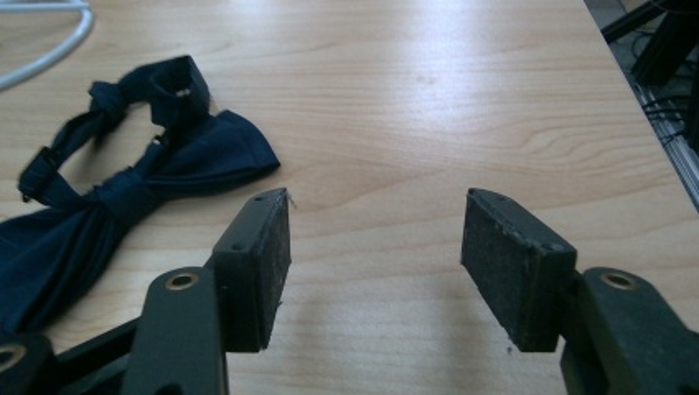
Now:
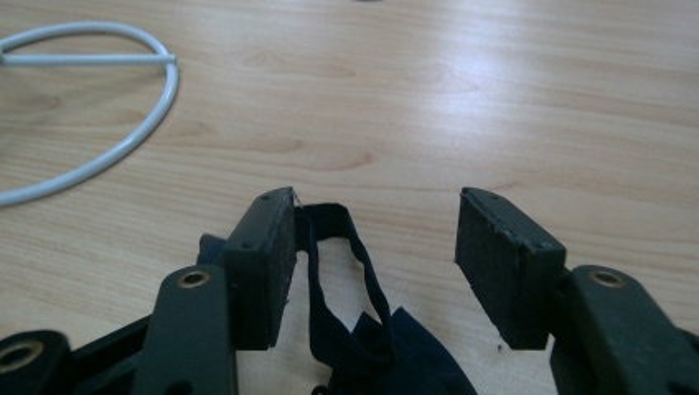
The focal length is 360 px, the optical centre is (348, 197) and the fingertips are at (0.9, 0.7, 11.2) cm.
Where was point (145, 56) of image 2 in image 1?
[56, 5]
